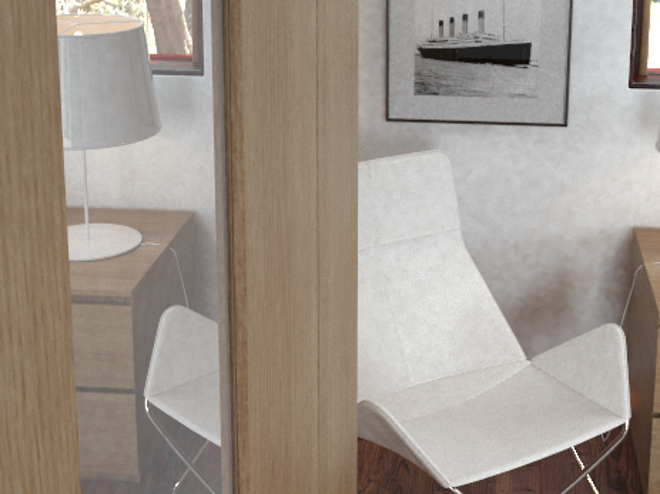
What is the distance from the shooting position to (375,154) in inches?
138

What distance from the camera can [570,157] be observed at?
342 centimetres

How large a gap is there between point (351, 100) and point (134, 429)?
42.7 inches

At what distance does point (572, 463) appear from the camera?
3.27 m

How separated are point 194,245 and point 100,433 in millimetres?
244

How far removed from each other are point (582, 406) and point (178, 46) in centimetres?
212

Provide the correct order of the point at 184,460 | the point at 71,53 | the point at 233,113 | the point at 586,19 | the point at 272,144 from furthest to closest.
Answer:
the point at 586,19, the point at 272,144, the point at 233,113, the point at 184,460, the point at 71,53

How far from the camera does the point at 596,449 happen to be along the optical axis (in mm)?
3342

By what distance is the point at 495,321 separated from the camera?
10.3 ft

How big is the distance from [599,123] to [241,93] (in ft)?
7.97

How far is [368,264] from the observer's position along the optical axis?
3.07 m

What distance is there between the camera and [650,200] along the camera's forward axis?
3435 mm

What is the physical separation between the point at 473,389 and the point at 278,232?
71.9 inches

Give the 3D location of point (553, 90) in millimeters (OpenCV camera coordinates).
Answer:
(610, -426, 3336)

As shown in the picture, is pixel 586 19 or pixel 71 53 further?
pixel 586 19

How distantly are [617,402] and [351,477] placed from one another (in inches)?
36.5

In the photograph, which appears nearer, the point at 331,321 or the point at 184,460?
the point at 184,460

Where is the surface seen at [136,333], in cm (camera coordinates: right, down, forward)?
(-13, 6, 87)

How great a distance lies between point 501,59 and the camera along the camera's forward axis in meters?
3.32

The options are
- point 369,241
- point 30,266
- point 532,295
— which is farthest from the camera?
point 532,295

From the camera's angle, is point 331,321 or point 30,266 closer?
point 30,266

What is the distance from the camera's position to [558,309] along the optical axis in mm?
3582

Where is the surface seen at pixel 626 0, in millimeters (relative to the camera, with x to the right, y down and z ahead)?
(798, -661, 3255)
